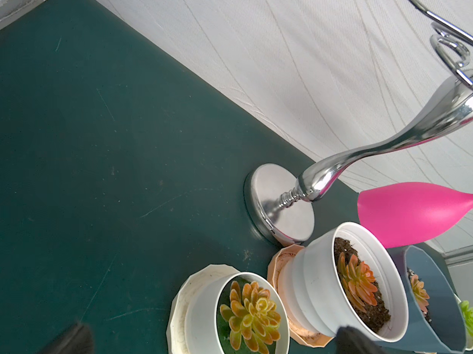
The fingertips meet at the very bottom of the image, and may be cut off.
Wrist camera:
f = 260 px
- how far is the low white pot at (201, 322) in front of gripper along the direction its pointing
(A) 15.4cm
(B) 23.8cm
(C) 10.0cm
(D) 36.7cm
- C
- You're looking through the wrist camera. How would you move to aim straight at the blue-grey faceted pot at (424, 341)?
(A) 27.0cm to the left; 21.8cm down
(B) 27.0cm to the right; 21.8cm up
(C) 27.0cm to the left; 21.8cm up
(D) 27.0cm to the right; 21.8cm down
- D
- Guess how far the blue-grey faceted pot at (424, 341) is from the lens.
(A) 70.6cm
(B) 32.9cm
- B
- L/R offset to the low white pot at (201, 322) from the tips, in centimetres?
- 1.2cm to the left.
